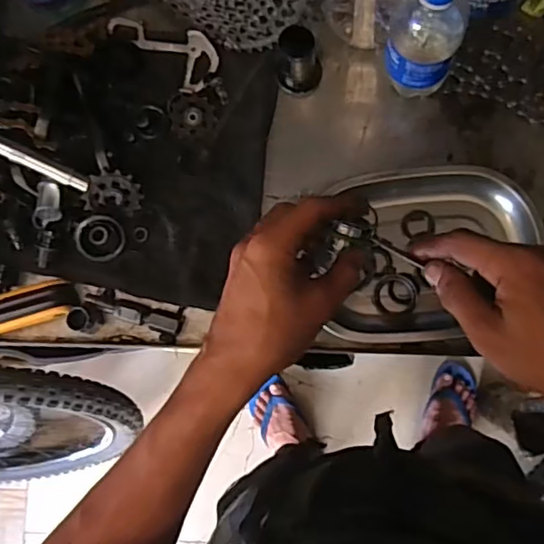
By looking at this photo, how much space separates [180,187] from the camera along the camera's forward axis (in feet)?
1.902

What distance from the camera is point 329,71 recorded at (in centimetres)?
58.3

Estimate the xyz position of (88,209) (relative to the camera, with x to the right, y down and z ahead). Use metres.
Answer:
(-0.175, -0.061, 0.572)

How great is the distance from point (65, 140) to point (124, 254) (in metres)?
0.126

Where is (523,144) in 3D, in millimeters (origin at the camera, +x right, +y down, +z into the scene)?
(243, -123, 550)

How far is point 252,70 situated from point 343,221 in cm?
23.9

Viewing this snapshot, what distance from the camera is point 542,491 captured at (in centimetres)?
110.8

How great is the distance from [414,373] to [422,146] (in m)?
0.867

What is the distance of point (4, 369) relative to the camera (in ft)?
2.990

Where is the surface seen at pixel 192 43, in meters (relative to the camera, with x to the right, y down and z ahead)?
(-0.079, -0.229, 0.586)

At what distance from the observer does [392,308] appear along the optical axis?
54.2cm

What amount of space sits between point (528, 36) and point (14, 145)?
49.0 cm

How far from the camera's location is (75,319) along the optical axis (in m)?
0.555

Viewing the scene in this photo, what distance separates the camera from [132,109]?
1.919 feet

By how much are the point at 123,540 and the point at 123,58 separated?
446mm

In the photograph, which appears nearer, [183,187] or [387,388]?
[183,187]

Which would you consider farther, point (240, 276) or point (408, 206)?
point (408, 206)

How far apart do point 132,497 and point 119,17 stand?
18.58 inches

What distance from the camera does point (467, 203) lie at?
1.769 feet

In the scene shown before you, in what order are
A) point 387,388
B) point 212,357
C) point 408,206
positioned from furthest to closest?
point 387,388
point 408,206
point 212,357

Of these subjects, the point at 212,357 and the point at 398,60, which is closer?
the point at 212,357

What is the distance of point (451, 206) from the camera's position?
1.788ft

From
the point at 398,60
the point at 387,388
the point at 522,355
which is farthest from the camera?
the point at 387,388
